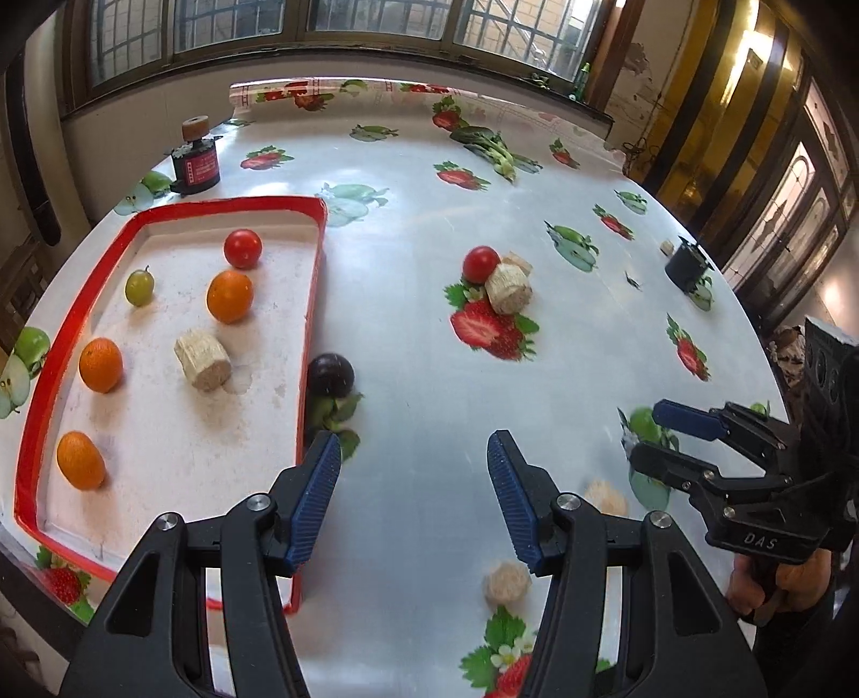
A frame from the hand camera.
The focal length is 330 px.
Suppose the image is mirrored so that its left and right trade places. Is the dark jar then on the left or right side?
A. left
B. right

B

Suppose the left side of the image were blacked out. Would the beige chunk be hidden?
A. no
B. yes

B

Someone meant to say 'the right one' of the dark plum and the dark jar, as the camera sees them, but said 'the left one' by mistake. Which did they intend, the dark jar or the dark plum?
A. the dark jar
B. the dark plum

B

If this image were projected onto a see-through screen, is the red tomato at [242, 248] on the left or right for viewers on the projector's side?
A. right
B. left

B

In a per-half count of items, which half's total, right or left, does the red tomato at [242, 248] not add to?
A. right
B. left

A

